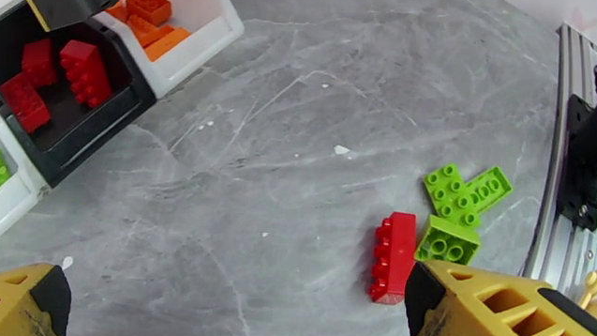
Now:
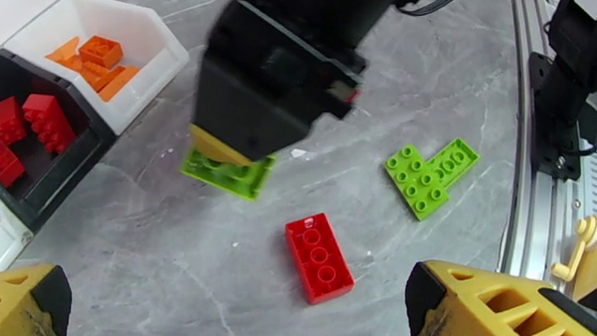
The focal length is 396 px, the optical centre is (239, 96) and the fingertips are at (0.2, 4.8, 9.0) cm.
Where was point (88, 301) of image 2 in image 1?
[99, 270]
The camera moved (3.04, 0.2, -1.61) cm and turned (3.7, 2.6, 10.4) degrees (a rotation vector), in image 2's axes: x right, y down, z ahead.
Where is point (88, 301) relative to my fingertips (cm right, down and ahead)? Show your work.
In image 1: (99, 270)
Lens distortion: too large to triangulate
Depth by eye ≈ 26.7 cm
Right of the camera ≈ -12.2 cm
Down from the camera ≈ 16.5 cm
From the fingertips = (right, down, depth) - fingertips = (-12.2, 16.5, 26.7) - (0.2, 4.8, 9.0) = (-12.4, 11.7, 17.7) cm
Would the fingertips close on that exact spot? no
